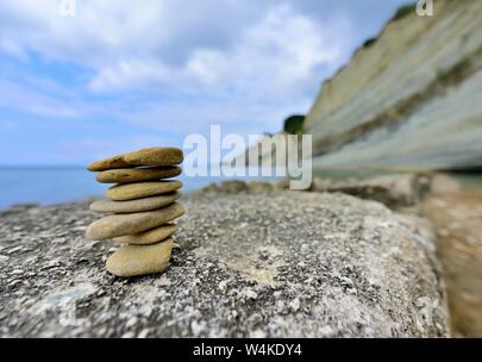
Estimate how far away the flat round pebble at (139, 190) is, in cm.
18.0
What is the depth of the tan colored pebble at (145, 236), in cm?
18.7
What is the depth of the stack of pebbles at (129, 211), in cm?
18.0
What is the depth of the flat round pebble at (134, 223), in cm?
17.1
